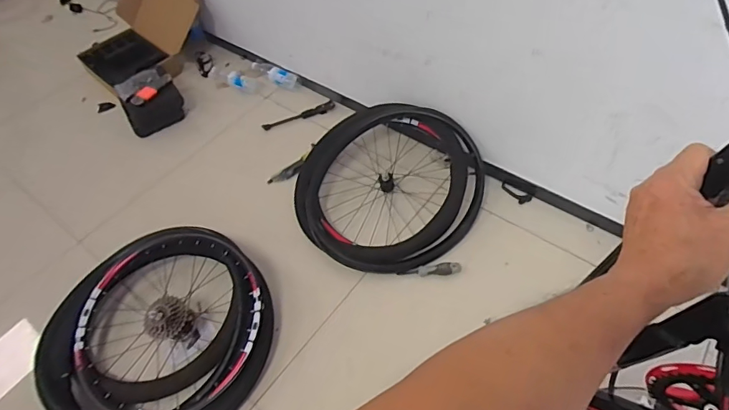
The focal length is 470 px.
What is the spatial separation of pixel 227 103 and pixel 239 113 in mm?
75

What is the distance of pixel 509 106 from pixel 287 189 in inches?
28.84

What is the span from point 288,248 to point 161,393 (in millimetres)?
459

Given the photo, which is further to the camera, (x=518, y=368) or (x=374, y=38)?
(x=374, y=38)

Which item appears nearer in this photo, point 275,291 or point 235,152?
point 275,291

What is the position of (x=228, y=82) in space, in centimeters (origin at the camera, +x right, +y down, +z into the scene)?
(-53.1, -48.6, 185.3)

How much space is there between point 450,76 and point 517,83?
0.680 ft

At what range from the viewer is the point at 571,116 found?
117.6 centimetres

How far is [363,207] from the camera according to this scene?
1.416 meters

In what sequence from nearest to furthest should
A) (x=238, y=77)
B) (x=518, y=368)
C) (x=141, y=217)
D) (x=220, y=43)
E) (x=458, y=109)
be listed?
(x=518, y=368)
(x=458, y=109)
(x=141, y=217)
(x=238, y=77)
(x=220, y=43)

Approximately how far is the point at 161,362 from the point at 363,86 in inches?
40.92

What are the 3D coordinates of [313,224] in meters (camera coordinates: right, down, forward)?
(-0.148, 0.054, 1.394)

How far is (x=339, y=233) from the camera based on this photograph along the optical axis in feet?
4.506

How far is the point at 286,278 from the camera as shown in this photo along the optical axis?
4.219ft

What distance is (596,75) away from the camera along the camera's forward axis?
1.045 meters

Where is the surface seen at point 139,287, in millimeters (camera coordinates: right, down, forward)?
(-622, 227, 1345)

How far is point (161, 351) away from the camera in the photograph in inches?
46.63

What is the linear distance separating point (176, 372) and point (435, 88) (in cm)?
104.5

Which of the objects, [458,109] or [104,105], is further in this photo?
[104,105]

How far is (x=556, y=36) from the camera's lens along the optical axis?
1.058 m

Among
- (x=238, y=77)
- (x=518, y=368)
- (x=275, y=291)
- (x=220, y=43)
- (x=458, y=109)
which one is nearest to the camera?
(x=518, y=368)

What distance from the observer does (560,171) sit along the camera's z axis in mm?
1289

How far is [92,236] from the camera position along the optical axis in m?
1.532
